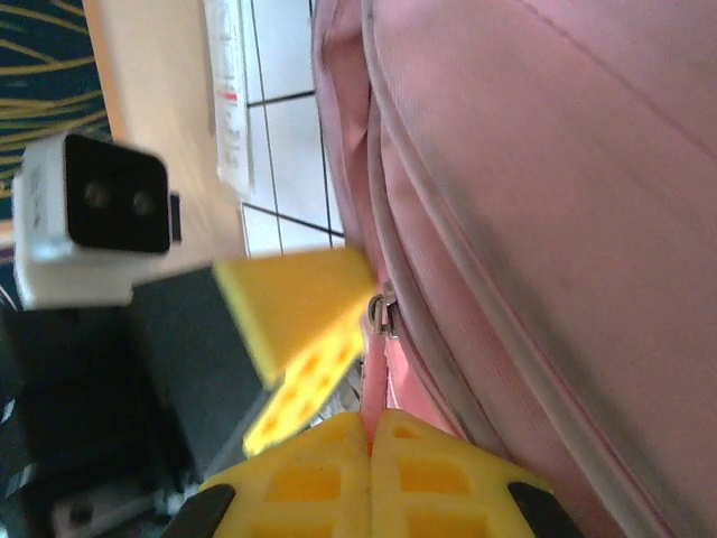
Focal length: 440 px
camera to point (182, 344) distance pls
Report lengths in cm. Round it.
About 12 cm.
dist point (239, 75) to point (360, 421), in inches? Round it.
About 16 in.
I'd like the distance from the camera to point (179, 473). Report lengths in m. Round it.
Approximately 0.12 m.
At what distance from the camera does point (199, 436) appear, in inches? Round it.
4 in.
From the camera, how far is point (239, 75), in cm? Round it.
The camera is 40 cm from point (239, 75).
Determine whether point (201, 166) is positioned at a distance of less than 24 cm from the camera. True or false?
false
